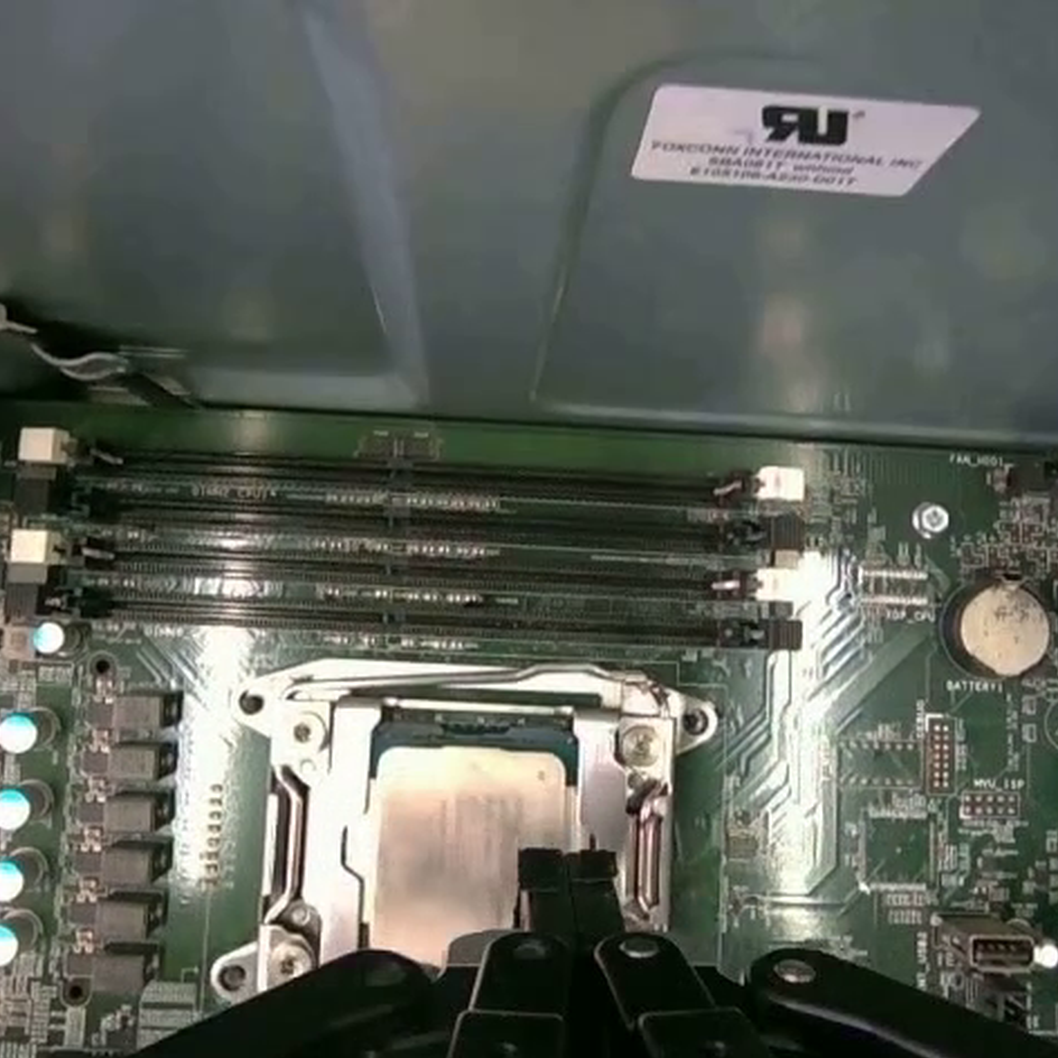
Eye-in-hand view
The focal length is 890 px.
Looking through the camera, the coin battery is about 0.189m away.
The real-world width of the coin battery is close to 0.023m.
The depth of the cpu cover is 0.180m.
